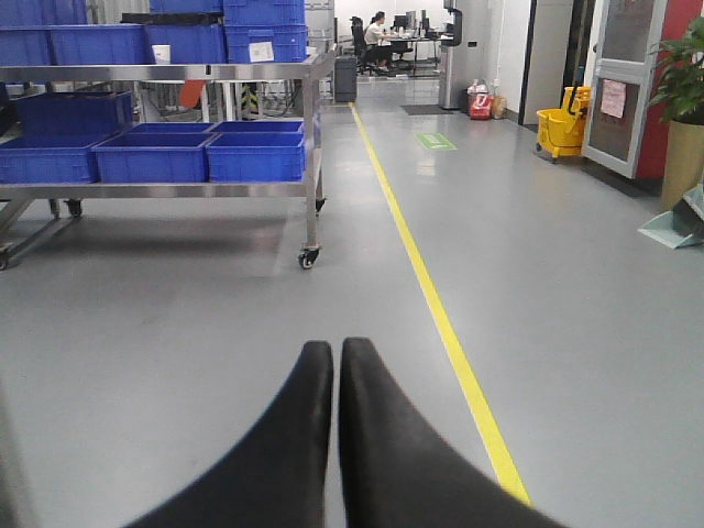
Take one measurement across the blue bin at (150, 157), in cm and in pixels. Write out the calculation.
Actual span ≈ 45.1 cm
Opposite edges: (97, 157), (205, 157)
Apparent span = 205 − 97 = 108 px
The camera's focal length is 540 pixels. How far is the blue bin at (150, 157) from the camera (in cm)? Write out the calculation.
Depth = focal length × actual span / apparent span = 540 × 45.1 / 108 = 225.5 cm
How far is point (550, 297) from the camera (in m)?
2.16
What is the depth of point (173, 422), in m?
1.49
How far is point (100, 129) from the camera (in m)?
2.54
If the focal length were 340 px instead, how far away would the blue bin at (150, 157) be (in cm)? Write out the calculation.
Depth = focal length × actual span / apparent span = 340 × 45.1 / 108 = 142.0 cm
